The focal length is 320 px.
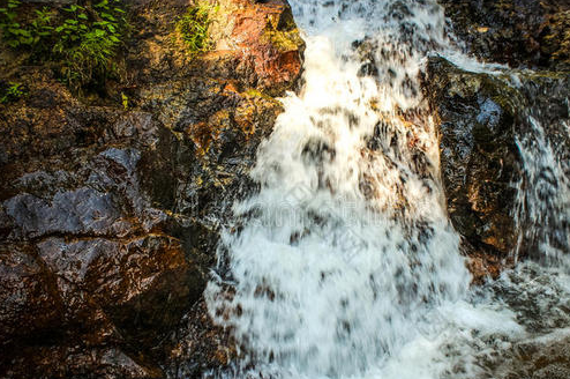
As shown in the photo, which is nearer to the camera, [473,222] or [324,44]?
[473,222]

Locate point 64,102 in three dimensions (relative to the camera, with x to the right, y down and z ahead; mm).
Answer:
(-2689, -1060, 4174)

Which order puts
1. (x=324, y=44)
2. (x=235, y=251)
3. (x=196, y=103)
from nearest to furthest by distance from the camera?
(x=235, y=251) < (x=196, y=103) < (x=324, y=44)

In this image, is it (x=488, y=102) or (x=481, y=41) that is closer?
(x=488, y=102)

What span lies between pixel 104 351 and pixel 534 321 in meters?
4.44

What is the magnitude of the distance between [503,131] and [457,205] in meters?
1.24

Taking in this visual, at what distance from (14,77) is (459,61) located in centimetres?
714

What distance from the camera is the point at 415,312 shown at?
12.1ft

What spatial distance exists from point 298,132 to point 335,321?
269cm

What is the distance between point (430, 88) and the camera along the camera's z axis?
4.92m

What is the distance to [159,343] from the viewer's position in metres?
3.09

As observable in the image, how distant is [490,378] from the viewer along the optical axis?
2732 millimetres

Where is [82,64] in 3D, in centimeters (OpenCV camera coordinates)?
(-258, -160, 438)

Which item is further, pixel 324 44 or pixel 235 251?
pixel 324 44

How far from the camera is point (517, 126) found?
440cm

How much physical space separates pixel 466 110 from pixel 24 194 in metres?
5.27

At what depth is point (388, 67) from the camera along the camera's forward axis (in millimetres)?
5618

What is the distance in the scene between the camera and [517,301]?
12.2ft

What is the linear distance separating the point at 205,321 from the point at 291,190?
200 cm

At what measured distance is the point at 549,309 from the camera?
355 cm

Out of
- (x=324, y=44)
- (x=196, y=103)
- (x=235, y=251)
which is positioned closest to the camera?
(x=235, y=251)

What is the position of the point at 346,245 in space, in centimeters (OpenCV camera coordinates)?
(82, 74, 408)

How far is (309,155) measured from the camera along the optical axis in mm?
4668
